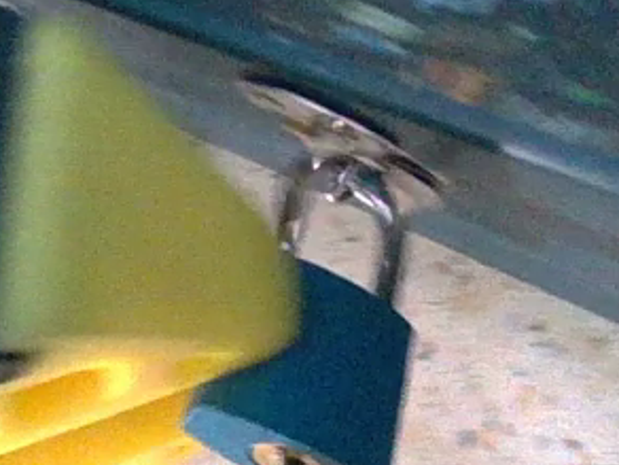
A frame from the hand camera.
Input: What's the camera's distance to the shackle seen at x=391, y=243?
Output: 10.9 cm.
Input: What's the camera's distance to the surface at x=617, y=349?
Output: 14.2 cm.
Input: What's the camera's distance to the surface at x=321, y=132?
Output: 10.9 cm.
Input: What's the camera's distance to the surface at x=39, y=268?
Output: 6.7 cm.
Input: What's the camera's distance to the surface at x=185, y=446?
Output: 10.5 cm.
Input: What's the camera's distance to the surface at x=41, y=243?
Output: 6.8 cm.
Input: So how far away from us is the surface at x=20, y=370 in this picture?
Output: 6.6 cm.
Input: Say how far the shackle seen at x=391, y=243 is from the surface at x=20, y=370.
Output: 5.5 cm.
